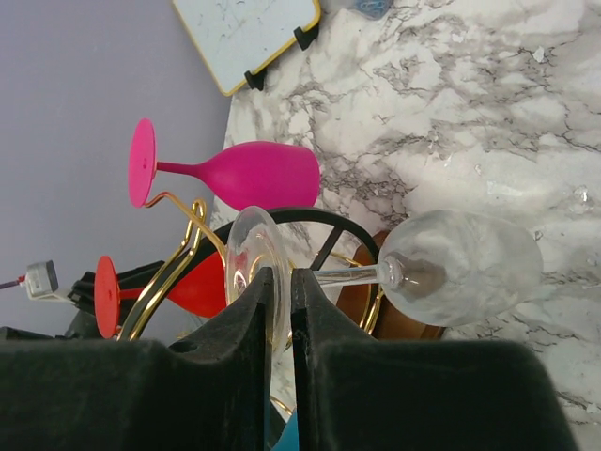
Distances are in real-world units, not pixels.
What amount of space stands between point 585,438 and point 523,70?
297 mm

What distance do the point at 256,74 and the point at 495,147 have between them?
1.469ft

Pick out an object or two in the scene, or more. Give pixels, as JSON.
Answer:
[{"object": "clear wine glass", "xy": [465, 269]}]

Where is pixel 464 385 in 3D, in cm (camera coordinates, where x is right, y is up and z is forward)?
(1.4, -1.4, 3.2)

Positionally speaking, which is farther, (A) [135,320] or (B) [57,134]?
(B) [57,134]

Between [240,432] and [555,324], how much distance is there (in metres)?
0.314

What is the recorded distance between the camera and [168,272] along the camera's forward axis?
0.247m

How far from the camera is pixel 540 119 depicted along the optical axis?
30.5 centimetres

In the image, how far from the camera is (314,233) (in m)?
0.543

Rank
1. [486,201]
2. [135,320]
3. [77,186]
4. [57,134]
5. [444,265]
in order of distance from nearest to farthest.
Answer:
[444,265] < [135,320] < [486,201] < [57,134] < [77,186]

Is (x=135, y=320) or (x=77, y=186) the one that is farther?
(x=77, y=186)

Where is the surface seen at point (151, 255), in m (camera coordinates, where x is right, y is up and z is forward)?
(-0.345, -0.064, 0.843)

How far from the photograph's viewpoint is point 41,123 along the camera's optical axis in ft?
2.118

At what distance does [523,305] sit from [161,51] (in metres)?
0.732

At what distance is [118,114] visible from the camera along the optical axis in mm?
706

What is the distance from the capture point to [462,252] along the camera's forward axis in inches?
6.86

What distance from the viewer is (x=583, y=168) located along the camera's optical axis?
0.280 metres

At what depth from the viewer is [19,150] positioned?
0.642m
